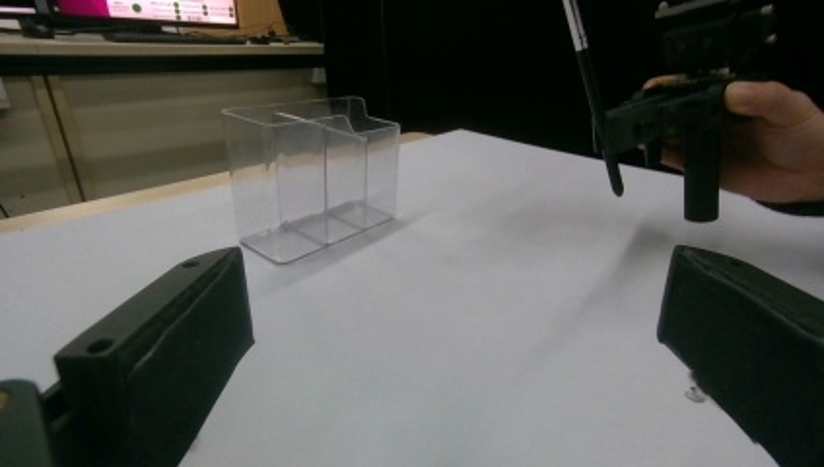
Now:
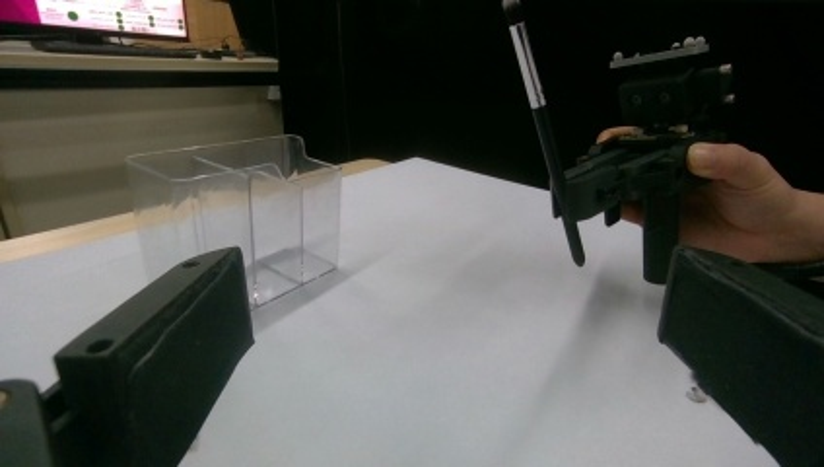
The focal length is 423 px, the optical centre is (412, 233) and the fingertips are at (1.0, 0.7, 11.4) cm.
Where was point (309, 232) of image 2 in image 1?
[372, 186]
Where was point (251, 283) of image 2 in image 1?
[322, 226]
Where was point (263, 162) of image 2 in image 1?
[335, 114]
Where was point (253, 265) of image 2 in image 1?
[324, 214]
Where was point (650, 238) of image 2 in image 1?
[690, 175]
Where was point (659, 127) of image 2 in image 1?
[702, 72]
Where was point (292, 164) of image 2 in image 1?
[354, 124]
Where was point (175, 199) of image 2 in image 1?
[267, 144]
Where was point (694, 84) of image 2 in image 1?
[736, 27]
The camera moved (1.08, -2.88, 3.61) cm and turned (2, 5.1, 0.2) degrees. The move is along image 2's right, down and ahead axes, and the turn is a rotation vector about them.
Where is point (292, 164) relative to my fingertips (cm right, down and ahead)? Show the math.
In image 1: (354, 124)
Lens distortion: small
Corrected for the turn = (354, 124) rotated by (-2, -5.1, -0.2) degrees = (315, 138)
Parallax in y = 138 - 164 = -26 px
Pixels from centre = 138 - 233 = -95 px
Depth = (focal length * move down - pixels from centre * move ahead) / parallax = (423 * (-2.88) - (-95) * 3.61) / (-26) = (-1218.24 - (-342.95)) / (-26) = -875.29 / (-26) = 33.7 cm
Right of the camera = (x - centre x) * depth / focal length = (292 - 412) * 33.7 / 423 = -9.6 cm
Down from the camera = (y - centre y) * depth / focal length = (164 - 233) * 33.7 / 423 = -5.5 cm
Offset = (right, down, depth) - fingertips = (-9.6, -5.5, 33.7) - (1.0, 0.7, 11.4) = (-10.6, -6.2, 22.3) cm
Between the fingers? no
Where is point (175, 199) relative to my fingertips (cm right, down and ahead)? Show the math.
In image 1: (267, 144)
Lens distortion: small
Corrected for the turn = (267, 144) rotated by (-2, -5.1, -0.2) degrees = (224, 157)
Parallax in x = 224 - 175 = 49 px
Pixels from centre = 224 - 412 = -188 px
Depth = (focal length * move right - pixels from centre * move ahead) / parallax = (423 * 1.08 - (-188) * 3.61) / 49 = (456.84 - (-678.68)) / 49 = 1135.52 / 49 = 23.2 cm
Right of the camera = (x - centre x) * depth / focal length = (175 - 412) * 23.2 / 423 = -13.0 cm
Down from the camera = (y - centre y) * depth / focal length = (199 - 233) * 23.2 / 423 = -1.9 cm
Offset = (right, down, depth) - fingertips = (-13.0, -1.9, 23.2) - (1.0, 0.7, 11.4) = (-14.0, -2.6, 11.8) cm
Between the fingers? no
